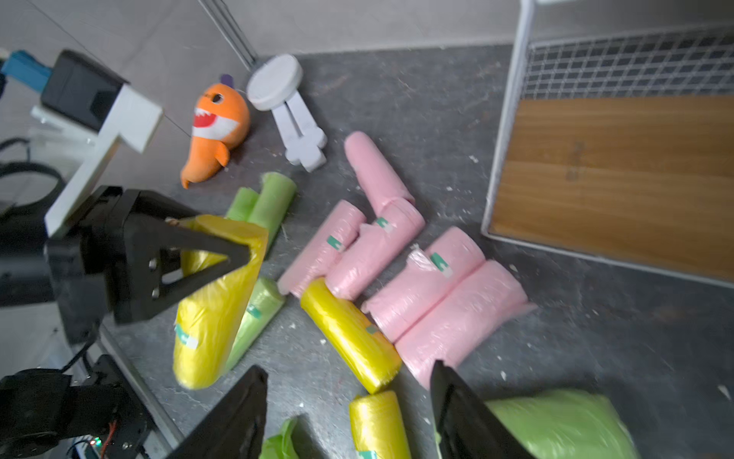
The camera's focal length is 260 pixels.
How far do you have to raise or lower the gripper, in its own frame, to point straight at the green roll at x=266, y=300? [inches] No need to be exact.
6 inches down
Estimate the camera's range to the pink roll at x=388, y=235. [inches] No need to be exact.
12 inches
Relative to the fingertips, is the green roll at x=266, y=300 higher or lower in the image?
higher
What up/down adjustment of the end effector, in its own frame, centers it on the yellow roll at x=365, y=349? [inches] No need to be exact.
5 inches down
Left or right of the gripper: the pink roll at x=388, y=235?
right
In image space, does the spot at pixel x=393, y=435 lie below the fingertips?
yes
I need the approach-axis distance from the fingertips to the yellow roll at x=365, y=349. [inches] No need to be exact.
5 inches
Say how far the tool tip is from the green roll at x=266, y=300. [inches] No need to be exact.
11 inches
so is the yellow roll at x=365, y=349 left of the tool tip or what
no
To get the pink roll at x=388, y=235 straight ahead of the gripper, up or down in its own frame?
down
